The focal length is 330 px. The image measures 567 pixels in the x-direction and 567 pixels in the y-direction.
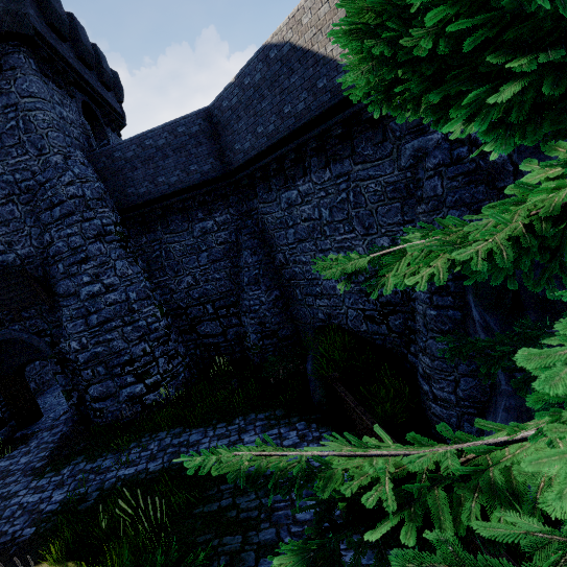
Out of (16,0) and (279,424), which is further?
(16,0)

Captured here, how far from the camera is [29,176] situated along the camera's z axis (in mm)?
12052

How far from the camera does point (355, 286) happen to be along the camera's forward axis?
10901mm

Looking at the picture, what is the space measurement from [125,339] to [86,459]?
4155 millimetres

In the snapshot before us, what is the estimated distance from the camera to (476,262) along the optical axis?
2.08m

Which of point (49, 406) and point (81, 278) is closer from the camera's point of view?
point (81, 278)

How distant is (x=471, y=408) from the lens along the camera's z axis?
283 inches

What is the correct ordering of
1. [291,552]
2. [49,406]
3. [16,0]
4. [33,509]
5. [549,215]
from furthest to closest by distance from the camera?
[49,406]
[16,0]
[33,509]
[549,215]
[291,552]

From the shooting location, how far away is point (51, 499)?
8.68 metres

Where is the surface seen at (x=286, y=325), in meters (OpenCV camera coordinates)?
(0.10, 1.77, 13.85)

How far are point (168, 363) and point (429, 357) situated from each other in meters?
9.95

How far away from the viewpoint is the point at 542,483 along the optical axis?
153 cm

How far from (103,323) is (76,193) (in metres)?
4.89

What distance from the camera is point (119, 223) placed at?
43.8 feet

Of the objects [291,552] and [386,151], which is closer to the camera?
[291,552]

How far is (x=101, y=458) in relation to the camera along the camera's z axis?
1005 centimetres

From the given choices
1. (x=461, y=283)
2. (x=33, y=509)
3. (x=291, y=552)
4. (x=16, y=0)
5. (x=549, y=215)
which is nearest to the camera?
(x=291, y=552)

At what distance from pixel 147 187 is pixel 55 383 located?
1400 centimetres

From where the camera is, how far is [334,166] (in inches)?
394

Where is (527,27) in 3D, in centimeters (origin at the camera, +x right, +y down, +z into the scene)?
(102, -107, 151)

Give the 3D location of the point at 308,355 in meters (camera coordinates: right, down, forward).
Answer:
(0.89, 2.65, 12.14)

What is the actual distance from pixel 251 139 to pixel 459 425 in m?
10.5

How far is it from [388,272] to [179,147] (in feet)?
43.0
